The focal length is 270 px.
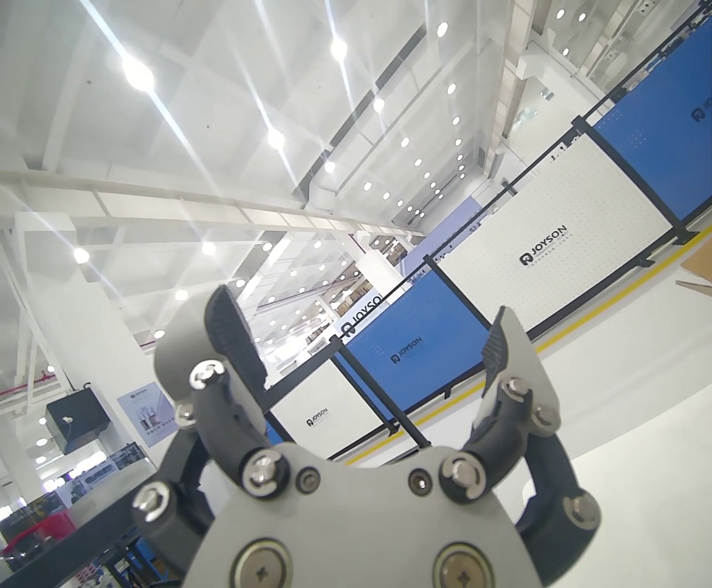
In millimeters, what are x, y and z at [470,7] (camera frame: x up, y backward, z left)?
(9108, -7669, -3409)

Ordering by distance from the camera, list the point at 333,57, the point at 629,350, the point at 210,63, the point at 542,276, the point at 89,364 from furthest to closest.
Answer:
the point at 333,57
the point at 210,63
the point at 89,364
the point at 542,276
the point at 629,350

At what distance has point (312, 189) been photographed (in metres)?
10.227

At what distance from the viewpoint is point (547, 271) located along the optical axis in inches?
83.09

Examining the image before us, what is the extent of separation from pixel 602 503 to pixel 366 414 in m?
2.755

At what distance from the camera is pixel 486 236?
223.6 centimetres

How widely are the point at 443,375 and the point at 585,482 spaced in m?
2.273

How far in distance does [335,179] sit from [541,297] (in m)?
9.822

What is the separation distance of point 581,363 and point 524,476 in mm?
824

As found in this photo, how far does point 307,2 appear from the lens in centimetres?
550.4

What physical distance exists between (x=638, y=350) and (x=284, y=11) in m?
8.306

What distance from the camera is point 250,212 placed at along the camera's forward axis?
8691mm

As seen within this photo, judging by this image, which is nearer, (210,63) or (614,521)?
(614,521)

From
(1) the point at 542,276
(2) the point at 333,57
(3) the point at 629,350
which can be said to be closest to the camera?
(3) the point at 629,350

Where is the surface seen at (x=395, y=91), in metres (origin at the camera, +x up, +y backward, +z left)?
(6.919, -8.848, -1.113)

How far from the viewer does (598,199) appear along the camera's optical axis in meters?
1.890

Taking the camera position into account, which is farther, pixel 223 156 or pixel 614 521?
pixel 223 156

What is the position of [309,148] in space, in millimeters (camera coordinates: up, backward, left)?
(4867, -8789, 1781)

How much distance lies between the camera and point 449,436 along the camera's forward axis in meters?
1.960

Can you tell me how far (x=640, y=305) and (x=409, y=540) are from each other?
2.302 meters

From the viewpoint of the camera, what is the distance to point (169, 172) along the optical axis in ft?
21.584

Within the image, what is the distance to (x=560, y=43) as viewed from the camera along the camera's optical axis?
319.72 inches

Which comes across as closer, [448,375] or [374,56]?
[448,375]
